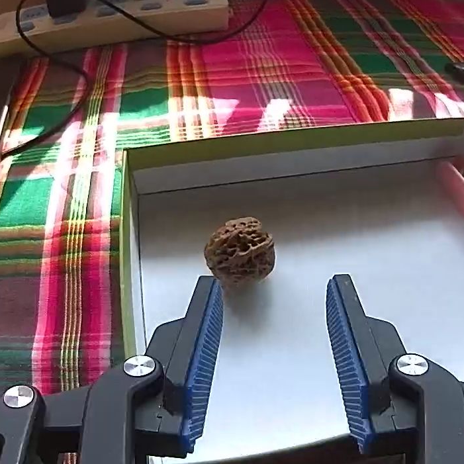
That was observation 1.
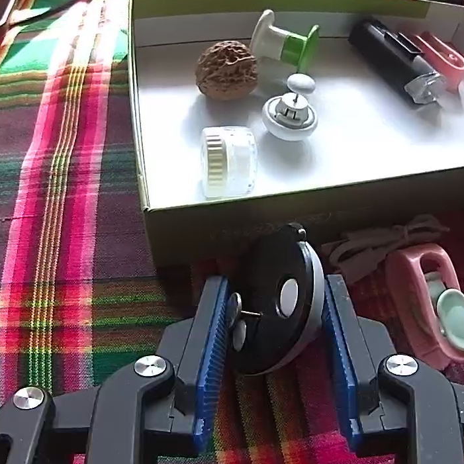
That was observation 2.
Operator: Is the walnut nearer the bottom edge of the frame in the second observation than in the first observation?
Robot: no
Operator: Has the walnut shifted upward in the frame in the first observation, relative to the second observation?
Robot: no
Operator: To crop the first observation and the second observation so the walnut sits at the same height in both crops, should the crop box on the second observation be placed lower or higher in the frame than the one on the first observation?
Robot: higher
